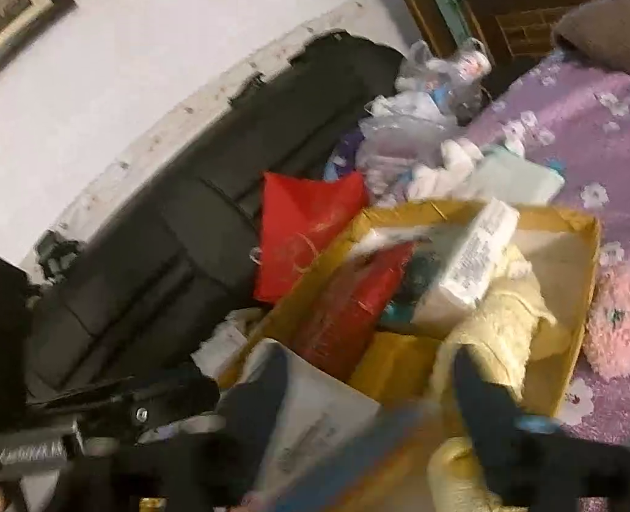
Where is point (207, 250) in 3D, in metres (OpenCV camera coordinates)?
(-0.305, -0.016, 1.037)

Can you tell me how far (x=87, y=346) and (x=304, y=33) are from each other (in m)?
1.323

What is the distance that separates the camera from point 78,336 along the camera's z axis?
36.06 inches

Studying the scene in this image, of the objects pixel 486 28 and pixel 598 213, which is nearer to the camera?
pixel 598 213

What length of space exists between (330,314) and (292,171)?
3.168 feet

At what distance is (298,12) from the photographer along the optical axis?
1.271 metres

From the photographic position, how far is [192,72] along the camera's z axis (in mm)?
1167

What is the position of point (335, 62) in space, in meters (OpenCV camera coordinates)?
(0.052, -0.674, 1.191)

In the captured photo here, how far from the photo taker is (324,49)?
121.5 cm

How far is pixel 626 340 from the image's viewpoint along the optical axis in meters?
0.121

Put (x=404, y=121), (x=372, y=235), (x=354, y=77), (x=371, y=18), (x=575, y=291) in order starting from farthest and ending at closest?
(x=371, y=18) > (x=354, y=77) > (x=404, y=121) > (x=372, y=235) > (x=575, y=291)

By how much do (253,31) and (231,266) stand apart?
88.0 centimetres

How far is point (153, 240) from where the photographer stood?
3.349ft

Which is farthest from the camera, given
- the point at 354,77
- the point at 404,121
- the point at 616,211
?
the point at 354,77

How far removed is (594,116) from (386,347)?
31.4 cm

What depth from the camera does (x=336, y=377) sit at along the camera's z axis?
0.655ft

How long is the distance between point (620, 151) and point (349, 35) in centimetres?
126.2

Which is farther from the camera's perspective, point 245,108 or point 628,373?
point 245,108

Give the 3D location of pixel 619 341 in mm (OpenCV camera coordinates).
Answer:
(130, 38, 121)

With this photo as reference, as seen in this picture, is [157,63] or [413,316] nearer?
[413,316]

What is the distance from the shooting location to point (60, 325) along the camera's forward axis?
89.5 cm

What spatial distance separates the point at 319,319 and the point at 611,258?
189mm

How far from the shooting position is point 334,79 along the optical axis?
1.187m
